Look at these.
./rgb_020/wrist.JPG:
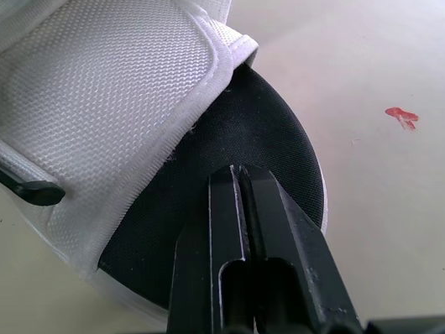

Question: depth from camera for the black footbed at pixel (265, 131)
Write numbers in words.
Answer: one hundred one millimetres

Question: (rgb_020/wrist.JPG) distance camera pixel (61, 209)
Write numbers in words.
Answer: seventy-six millimetres

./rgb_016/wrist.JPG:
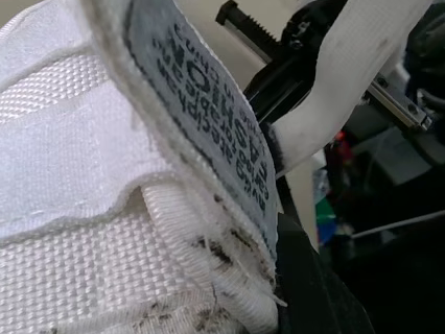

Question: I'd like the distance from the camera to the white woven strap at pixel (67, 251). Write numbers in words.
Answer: fifty-six millimetres

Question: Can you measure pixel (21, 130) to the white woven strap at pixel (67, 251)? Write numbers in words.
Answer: thirty-five millimetres

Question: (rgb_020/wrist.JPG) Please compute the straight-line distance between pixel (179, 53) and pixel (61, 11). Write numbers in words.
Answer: thirty-three millimetres

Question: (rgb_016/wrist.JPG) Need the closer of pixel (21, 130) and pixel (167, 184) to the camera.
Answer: pixel (167, 184)

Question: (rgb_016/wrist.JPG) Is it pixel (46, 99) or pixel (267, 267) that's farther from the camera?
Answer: pixel (46, 99)

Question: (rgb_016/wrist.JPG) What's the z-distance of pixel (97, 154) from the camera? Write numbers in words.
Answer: sixty-four millimetres

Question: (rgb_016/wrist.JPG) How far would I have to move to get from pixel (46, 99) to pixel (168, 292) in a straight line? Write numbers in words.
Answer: fifty-four millimetres

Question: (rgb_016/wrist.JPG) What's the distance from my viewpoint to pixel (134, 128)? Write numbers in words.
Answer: sixty-two millimetres

